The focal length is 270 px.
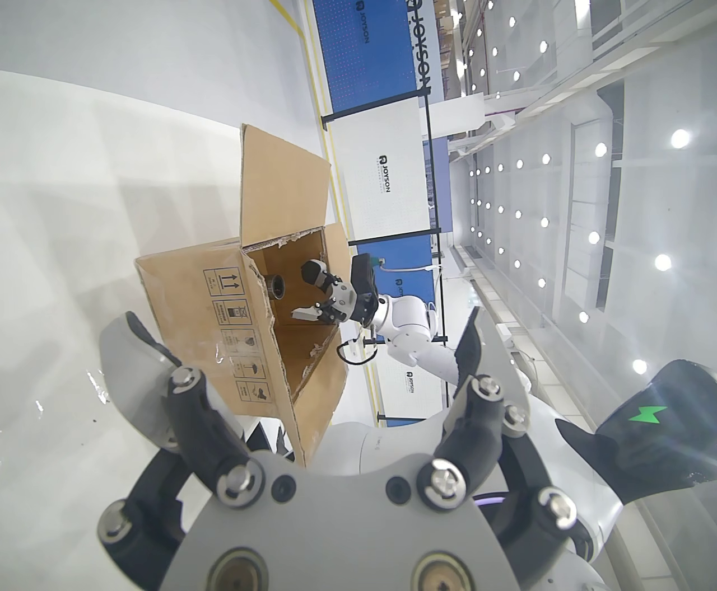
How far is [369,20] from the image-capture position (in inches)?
96.10

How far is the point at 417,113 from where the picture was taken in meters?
2.655

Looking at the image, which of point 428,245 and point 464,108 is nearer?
point 428,245

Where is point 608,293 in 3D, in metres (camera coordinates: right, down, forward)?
(4.597, -0.124, 4.381)

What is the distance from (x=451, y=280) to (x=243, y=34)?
20.298 feet

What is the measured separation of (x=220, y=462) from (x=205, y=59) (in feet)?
6.252

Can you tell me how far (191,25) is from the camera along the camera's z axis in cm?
120.2

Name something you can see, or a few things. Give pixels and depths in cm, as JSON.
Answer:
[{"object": "box", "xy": [223, 303], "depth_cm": 31.8}]

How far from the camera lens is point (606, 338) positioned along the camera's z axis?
14.455ft

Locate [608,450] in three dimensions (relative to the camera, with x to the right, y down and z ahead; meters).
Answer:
(0.475, 0.268, 0.438)

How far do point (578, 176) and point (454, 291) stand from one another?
10.451ft

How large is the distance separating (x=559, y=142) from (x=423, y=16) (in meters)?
4.179

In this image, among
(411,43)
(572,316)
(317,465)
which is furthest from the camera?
(572,316)

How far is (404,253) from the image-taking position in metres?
3.269

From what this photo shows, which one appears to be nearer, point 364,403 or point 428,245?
point 428,245

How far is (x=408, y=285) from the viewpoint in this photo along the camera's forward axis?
3399 millimetres

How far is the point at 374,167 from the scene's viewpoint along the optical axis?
2.972 meters

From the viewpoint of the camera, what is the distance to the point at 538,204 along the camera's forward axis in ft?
18.559
